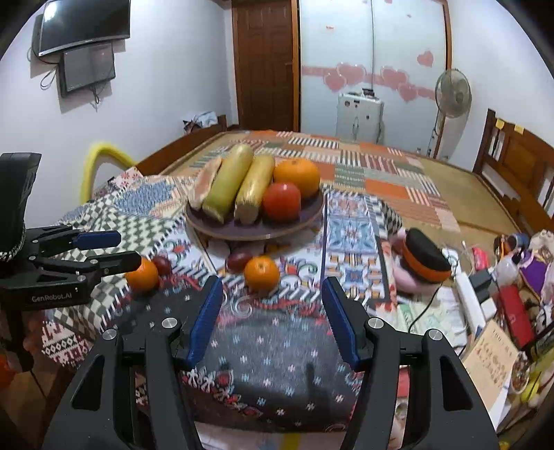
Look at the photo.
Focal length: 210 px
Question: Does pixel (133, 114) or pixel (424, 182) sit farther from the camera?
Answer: Pixel (133, 114).

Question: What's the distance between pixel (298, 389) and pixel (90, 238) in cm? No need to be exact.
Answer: 24 cm.

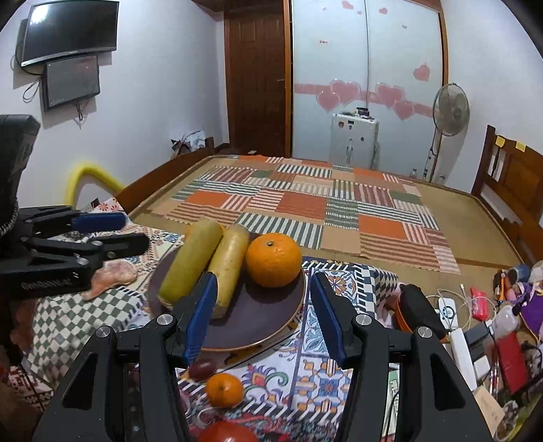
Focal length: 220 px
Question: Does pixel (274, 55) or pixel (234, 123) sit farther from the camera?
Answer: Pixel (234, 123).

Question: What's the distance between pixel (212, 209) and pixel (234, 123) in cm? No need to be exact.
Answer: 225 cm.

